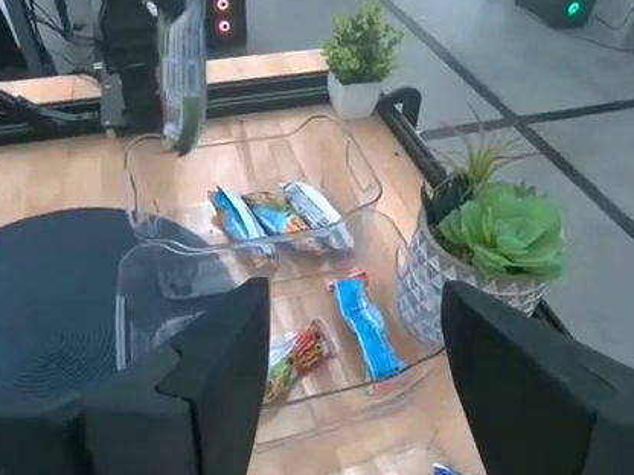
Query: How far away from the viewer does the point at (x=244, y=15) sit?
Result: 283.2 cm.
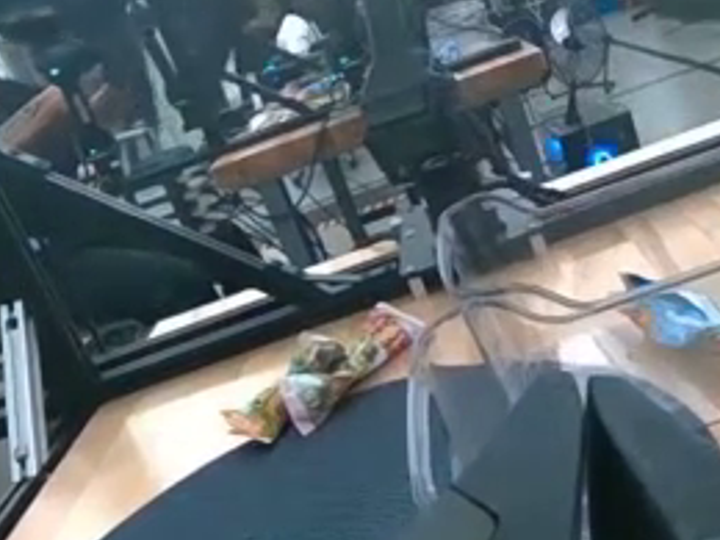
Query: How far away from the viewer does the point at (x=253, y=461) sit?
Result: 58.3 cm.
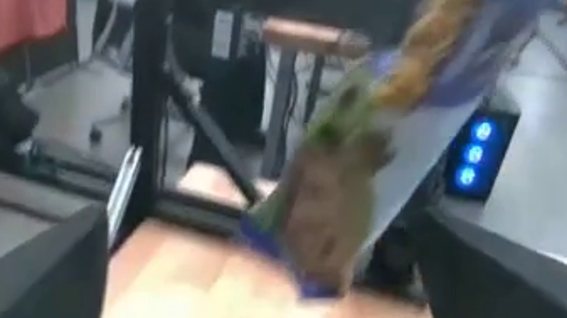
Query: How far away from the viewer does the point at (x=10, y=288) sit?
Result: 6.9 cm.
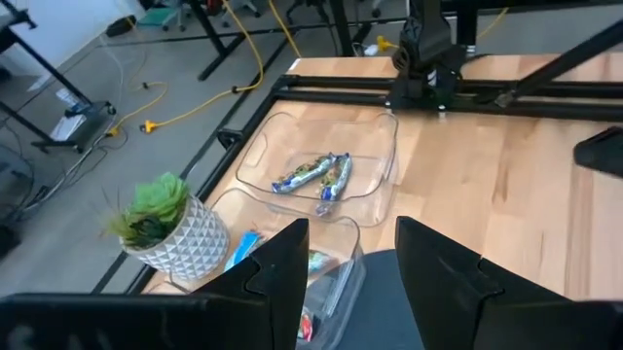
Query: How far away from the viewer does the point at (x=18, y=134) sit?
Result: 321.5 cm.
